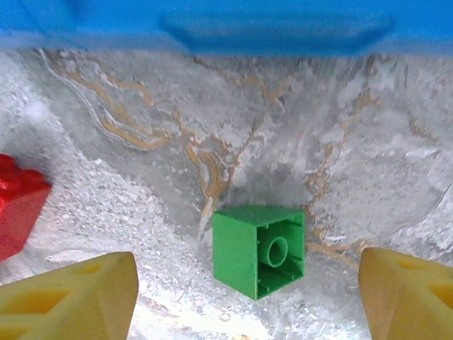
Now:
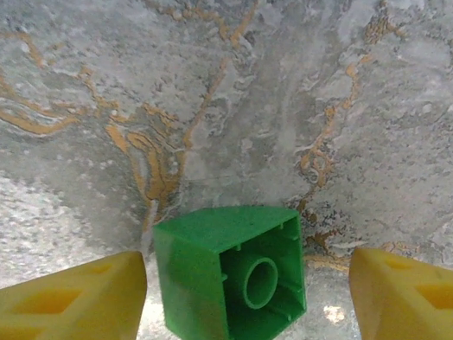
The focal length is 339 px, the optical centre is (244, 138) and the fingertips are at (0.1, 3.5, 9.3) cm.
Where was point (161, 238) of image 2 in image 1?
[217, 220]
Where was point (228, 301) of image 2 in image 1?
[258, 258]
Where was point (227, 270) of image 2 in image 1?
[259, 239]
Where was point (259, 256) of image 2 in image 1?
[278, 235]
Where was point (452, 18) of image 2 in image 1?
[411, 97]
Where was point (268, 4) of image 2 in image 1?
[294, 79]
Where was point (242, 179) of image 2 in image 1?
[269, 188]
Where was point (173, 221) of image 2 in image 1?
[223, 210]
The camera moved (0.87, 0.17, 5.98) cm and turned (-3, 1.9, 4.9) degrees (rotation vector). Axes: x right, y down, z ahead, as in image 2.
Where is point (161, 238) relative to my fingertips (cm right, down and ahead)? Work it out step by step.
In image 1: (217, 220)
Lens distortion: small
With the camera's turn undone = (217, 220) rotated by (3, -1.9, -4.9) degrees = (212, 204)
Parallax in x = 212 - 161 = 51 px
Pixels from centre = 212 - 244 = -32 px
Depth = (focal length * move right - pixels from centre * move ahead) / parallax = (339 * 0.87 - (-32) * 5.98) / 51 = (294.93 - (-191.36)) / 51 = 486.29 / 51 = 9.5 cm
Right of the camera = (x - centre x) * depth / focal length = (161 - 244) * 9.5 / 339 = -2.3 cm
Down from the camera = (y - centre y) * depth / focal length = (238 - 138) * 9.5 / 339 = 2.8 cm
Offset = (right, down, depth) - fingertips = (-2.3, 2.8, 9.5) - (0.1, 3.5, 9.3) = (-2.4, -0.7, 0.2) cm
Between the fingers? maybe
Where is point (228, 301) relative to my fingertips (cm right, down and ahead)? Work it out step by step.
In image 1: (258, 258)
Lens distortion: small
With the camera's turn undone = (258, 258) rotated by (3, -1.9, -4.9) degrees = (256, 237)
Parallax in y = 237 - 301 = -64 px
Pixels from centre = 237 - 138 = 99 px
Depth = (focal length * move down - pixels from centre * move ahead) / parallax = (339 * 0.17 - 99 * 5.98) / (-64) = (57.63 - 592.02) / (-64) = -534.39 / (-64) = 8.3 cm
Right of the camera = (x - centre x) * depth / focal length = (228 - 244) * 8.3 / 339 = -0.4 cm
Down from the camera = (y - centre y) * depth / focal length = (301 - 138) * 8.3 / 339 = 4.0 cm
Offset = (right, down, depth) - fingertips = (-0.4, 4.0, 8.3) - (0.1, 3.5, 9.3) = (-0.5, 0.5, -1.0) cm
Between the fingers? yes
